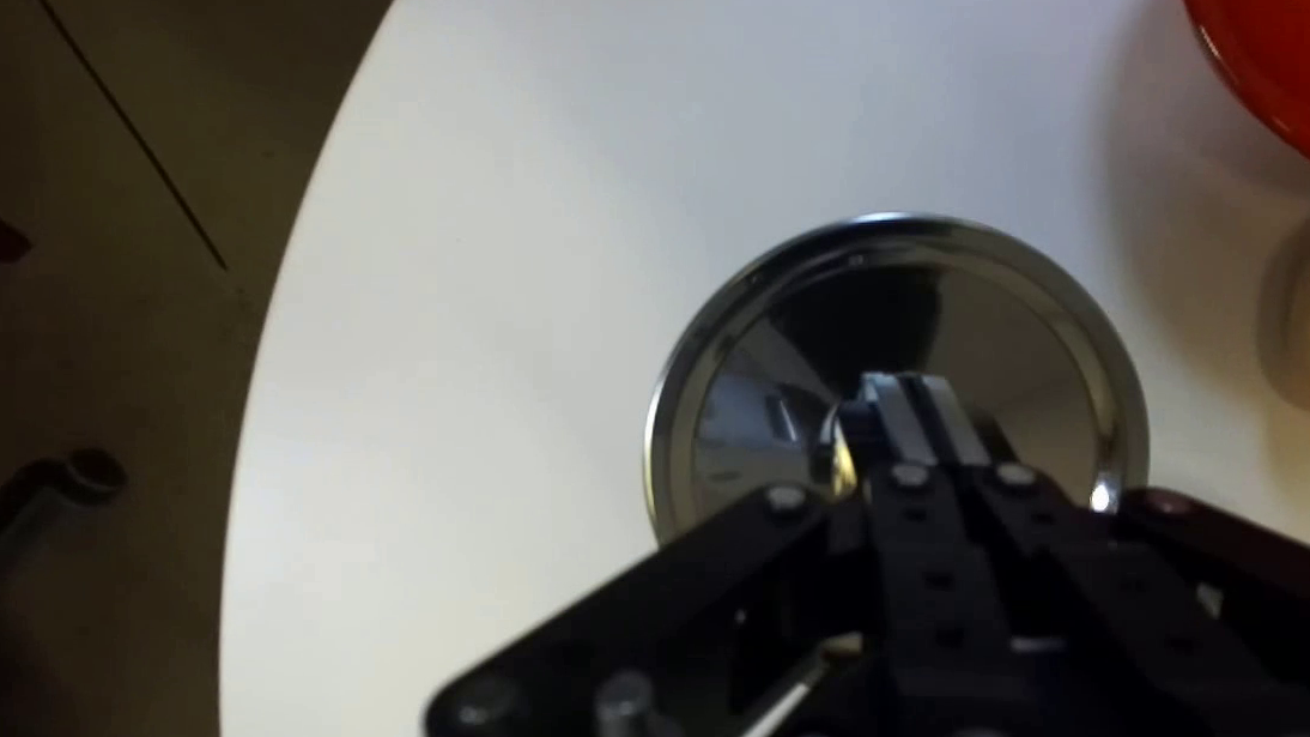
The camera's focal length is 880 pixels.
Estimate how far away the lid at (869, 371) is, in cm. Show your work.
Actual size ≈ 9.9 cm
Edges: (657, 386), (1125, 353)
Size in the image = √((1125 - 657)² + (386 - 353)²) = 469 px
Depth = focal length · actual size / size in the image = 880 · 9.9 / 469 = 18.6 cm
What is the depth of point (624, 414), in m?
0.297
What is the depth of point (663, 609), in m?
0.099
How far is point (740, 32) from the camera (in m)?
0.290
